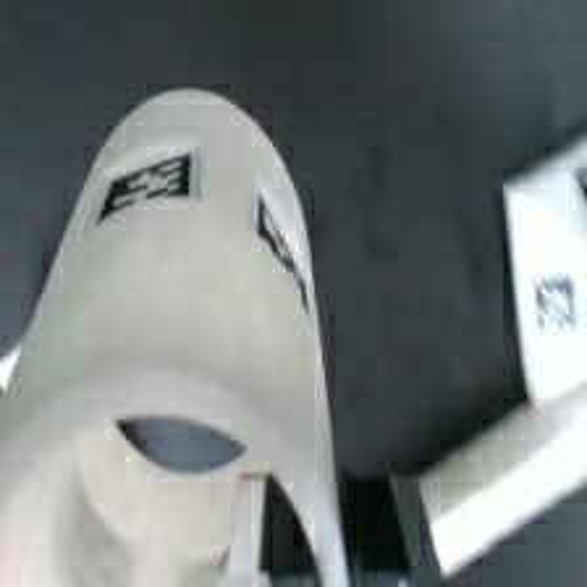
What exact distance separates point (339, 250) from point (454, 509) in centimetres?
11.7

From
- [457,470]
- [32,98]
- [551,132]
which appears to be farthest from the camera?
[457,470]

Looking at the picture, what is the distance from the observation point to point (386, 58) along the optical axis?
8.82 inches

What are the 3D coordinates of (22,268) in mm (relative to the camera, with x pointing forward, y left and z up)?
(228, 151, 6)

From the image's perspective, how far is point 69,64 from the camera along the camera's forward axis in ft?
0.70

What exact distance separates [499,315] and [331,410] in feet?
0.35

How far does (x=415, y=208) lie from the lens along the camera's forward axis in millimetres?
240

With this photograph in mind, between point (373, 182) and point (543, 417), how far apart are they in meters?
0.14

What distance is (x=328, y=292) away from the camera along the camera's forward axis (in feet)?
0.80

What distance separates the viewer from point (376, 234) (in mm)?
241

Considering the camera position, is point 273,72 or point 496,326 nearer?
point 273,72

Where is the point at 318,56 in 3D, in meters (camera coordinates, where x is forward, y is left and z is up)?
(0.221, -0.011, 0.070)

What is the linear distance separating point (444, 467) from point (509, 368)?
54 millimetres

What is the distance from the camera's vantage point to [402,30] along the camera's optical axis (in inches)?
8.74

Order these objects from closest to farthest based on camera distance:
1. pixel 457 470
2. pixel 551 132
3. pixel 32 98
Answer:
pixel 32 98
pixel 551 132
pixel 457 470

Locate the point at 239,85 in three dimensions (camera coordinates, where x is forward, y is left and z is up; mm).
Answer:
(221, 31, 61)

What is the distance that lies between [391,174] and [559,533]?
7.47 inches

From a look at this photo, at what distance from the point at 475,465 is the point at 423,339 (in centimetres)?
6.1

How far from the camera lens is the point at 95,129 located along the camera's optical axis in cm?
21.9

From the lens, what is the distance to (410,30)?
0.22m

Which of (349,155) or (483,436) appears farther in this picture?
(483,436)

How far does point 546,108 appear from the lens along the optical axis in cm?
23.6

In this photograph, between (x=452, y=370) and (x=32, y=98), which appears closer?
(x=32, y=98)
